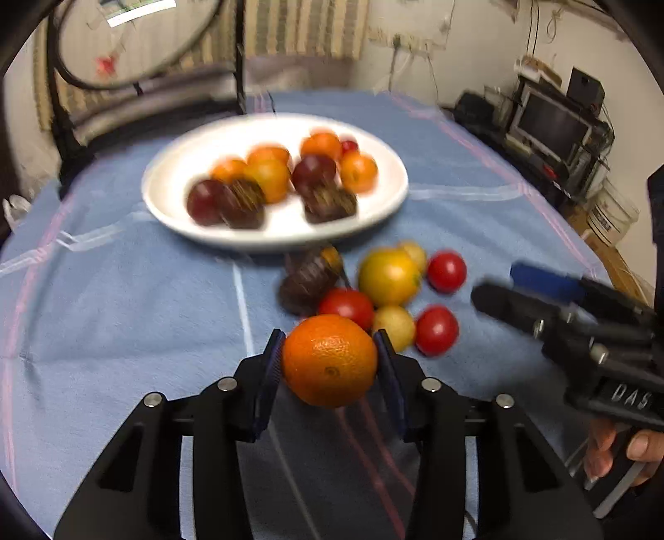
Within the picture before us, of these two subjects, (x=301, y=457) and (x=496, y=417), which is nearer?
(x=496, y=417)

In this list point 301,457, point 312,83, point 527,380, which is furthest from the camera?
point 312,83

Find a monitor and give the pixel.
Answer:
[552, 125]

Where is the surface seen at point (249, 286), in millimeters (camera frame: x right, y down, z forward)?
(-52, 8, 163)

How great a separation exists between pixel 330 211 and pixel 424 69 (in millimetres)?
1262

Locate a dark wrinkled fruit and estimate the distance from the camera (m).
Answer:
(305, 287), 0.131 m

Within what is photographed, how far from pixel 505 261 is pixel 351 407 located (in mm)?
193

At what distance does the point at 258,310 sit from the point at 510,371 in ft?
0.576

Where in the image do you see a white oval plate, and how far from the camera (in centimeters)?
(174,208), 18.9 centimeters

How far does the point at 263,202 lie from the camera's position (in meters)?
0.181

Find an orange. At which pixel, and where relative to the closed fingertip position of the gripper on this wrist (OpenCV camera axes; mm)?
(330, 360), offset (1, 1, -30)

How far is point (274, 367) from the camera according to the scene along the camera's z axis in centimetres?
9.9

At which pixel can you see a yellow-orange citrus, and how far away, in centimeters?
(388, 276), 13.9 centimeters

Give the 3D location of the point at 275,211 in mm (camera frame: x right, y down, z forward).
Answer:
(-44, -52, 208)

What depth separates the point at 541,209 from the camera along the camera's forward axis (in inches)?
10.66

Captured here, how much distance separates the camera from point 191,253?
0.174 metres

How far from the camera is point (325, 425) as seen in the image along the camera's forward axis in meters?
0.114

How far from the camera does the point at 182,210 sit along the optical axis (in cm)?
19.4

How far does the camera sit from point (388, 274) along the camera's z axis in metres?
0.140

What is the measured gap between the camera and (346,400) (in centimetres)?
10.1

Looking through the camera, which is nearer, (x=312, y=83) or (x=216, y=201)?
(x=216, y=201)

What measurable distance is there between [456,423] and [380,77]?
126.9 cm
